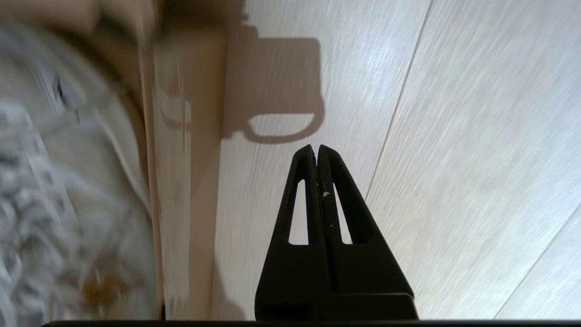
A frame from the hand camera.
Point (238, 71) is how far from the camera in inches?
9.0 inches.
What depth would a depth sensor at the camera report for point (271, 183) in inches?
10.8 inches.
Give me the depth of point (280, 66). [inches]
8.9 inches.
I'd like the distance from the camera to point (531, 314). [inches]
13.2 inches.
